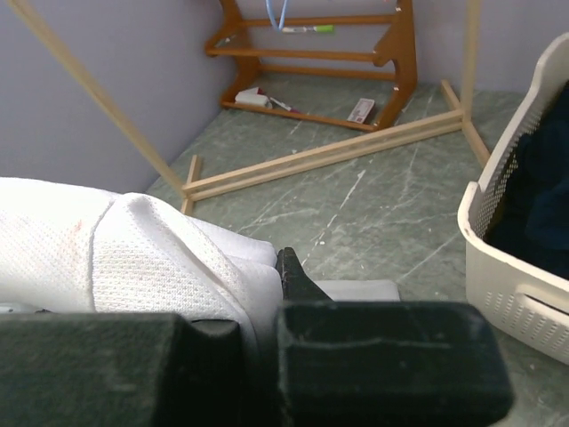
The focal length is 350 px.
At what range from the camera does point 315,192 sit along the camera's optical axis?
0.689m

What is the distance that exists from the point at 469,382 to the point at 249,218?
26.90 inches

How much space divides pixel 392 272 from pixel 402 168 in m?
0.216

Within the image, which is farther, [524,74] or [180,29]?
[180,29]

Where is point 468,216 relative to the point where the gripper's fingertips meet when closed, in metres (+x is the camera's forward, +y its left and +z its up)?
(0.186, -0.174, 0.011)

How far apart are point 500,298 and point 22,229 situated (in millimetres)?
414

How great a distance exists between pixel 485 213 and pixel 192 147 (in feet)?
2.451

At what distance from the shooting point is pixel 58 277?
0.079 meters

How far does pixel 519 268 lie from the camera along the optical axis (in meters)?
0.294

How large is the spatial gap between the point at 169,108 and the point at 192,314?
923 millimetres

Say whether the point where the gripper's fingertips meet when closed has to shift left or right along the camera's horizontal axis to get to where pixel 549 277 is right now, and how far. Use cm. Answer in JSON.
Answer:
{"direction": "right", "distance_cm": 21.3}

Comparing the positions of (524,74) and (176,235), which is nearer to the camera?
(176,235)

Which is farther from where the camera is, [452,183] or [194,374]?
[452,183]

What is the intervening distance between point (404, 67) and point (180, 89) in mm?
558

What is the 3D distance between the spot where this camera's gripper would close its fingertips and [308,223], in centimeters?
49.9

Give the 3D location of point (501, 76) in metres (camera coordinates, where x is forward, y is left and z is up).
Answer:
(0.674, -0.411, 0.263)

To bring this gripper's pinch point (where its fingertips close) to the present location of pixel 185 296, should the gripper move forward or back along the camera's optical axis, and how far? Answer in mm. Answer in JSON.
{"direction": "back", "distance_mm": 74}

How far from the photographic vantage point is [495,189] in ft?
1.397

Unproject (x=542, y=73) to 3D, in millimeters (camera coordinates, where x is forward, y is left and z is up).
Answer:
(432, -315, 172)

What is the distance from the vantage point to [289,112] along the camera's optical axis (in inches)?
33.45

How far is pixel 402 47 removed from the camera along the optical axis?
0.672 m

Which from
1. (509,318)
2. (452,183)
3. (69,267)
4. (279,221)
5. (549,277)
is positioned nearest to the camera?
(69,267)

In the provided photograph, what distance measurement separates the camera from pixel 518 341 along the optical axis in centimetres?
42.5

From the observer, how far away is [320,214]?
65.2cm

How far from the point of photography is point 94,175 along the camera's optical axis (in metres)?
0.810

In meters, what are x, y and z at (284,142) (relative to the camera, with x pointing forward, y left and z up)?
(0.815, 0.017, 0.159)

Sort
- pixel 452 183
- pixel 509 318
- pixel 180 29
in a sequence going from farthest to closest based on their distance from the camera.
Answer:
pixel 180 29 → pixel 452 183 → pixel 509 318
